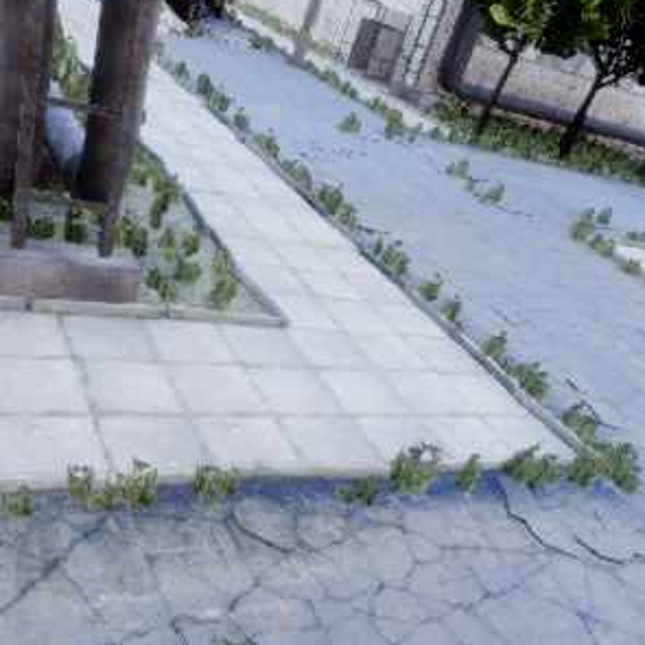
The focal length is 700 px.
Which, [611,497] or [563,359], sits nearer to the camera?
[611,497]

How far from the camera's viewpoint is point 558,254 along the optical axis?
715 inches

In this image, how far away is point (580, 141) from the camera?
40139 mm

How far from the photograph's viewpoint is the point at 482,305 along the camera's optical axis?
13.1 m

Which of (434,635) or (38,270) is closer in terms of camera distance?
(434,635)

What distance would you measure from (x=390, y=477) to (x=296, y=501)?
1.26 metres

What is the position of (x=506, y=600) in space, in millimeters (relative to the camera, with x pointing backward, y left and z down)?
(-6150, -1651, 2510)

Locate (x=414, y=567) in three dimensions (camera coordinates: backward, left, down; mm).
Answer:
(-6131, -828, 2217)

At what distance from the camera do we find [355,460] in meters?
7.37

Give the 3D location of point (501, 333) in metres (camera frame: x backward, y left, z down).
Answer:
(-11.12, -2.66, 0.26)

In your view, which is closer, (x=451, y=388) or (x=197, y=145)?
(x=451, y=388)

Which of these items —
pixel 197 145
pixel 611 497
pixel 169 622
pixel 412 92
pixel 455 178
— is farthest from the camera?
pixel 412 92

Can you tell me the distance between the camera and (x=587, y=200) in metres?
26.2

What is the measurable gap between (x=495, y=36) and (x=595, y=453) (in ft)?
76.0

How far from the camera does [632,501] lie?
28.0 feet

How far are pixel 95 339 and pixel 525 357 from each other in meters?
6.87

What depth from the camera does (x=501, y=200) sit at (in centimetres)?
2150

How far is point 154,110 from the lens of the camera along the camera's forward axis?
60.0ft

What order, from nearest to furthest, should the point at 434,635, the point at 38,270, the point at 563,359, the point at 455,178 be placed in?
the point at 434,635 < the point at 38,270 < the point at 563,359 < the point at 455,178

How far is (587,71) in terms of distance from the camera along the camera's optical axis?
41.3 metres

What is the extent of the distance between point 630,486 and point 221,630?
230 inches

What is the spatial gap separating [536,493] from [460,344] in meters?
3.56

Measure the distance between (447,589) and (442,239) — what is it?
1097 cm
